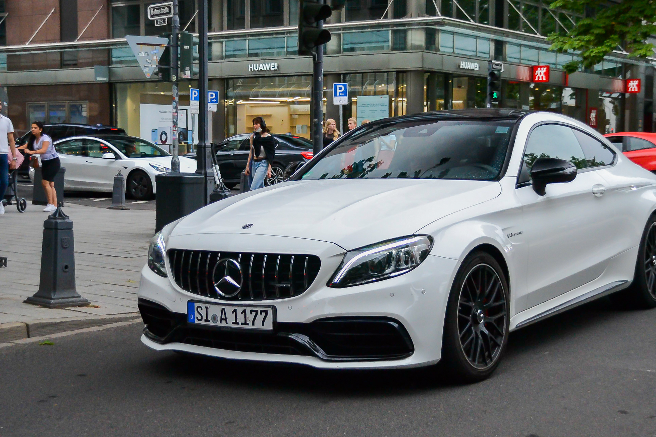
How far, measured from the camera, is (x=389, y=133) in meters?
6.46

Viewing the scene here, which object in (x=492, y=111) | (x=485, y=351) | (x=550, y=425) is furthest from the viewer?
(x=492, y=111)

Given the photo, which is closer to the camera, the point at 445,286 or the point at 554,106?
the point at 445,286

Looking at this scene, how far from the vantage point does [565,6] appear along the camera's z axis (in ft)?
93.2

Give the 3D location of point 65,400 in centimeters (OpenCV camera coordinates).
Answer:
(-138, 96, 493)

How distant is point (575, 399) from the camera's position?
4.72 m

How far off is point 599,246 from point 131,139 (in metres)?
17.3

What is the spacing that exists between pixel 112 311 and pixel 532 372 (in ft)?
11.6

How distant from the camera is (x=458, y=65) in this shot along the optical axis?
1304 inches

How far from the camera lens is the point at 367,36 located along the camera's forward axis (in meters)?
32.7

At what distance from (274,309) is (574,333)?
265 cm

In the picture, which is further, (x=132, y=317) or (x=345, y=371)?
(x=132, y=317)

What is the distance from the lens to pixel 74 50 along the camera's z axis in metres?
40.4

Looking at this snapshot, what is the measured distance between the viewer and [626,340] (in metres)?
6.15

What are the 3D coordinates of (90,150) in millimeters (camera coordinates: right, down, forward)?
(-5554, -1597, 21992)

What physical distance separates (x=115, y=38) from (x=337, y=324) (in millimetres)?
36942

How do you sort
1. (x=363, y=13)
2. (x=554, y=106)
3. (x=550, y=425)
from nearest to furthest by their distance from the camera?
(x=550, y=425)
(x=363, y=13)
(x=554, y=106)

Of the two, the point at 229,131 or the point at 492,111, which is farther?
the point at 229,131

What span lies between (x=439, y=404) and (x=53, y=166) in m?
13.5

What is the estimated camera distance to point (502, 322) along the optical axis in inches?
206

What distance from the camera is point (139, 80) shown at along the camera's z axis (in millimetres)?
38976

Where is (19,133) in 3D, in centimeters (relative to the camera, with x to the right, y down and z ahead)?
(-1355, -372, 4138)

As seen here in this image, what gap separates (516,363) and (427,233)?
124 centimetres
